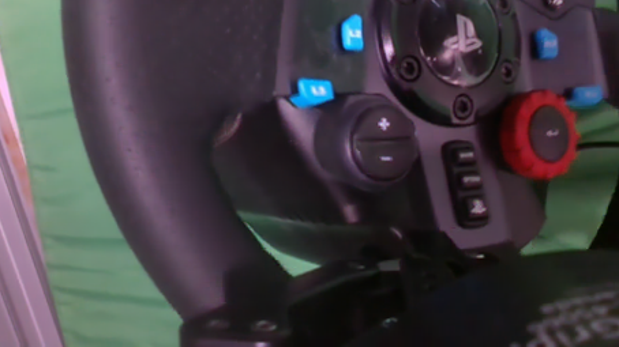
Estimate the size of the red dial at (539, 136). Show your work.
Actual size ~ 3.4 cm
Opposite edges: (539, 91), (539, 178)
Size in the image = 178 - 91 = 87 px
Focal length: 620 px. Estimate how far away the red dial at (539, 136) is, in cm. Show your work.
Distance = focal length * actual size / size in the image = 620 * 3.4 / 87 = 24.2 cm
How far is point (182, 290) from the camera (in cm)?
15.8
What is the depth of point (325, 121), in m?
0.214
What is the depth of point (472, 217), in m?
0.223
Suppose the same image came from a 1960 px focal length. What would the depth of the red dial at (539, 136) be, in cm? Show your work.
Distance = focal length * actual size / size in the image = 1960 * 3.4 / 87 = 76.6 cm
